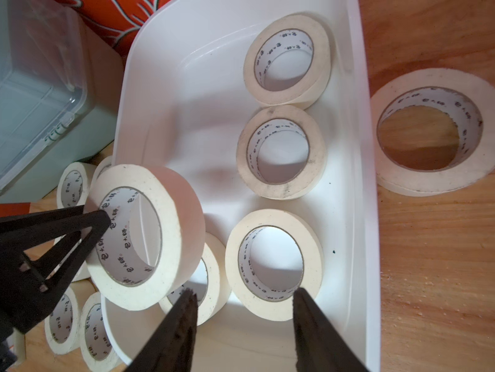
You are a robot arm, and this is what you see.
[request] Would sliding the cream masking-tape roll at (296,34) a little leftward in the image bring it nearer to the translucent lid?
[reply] Yes.
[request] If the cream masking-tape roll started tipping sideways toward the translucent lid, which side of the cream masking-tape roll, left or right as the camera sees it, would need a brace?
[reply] Left.
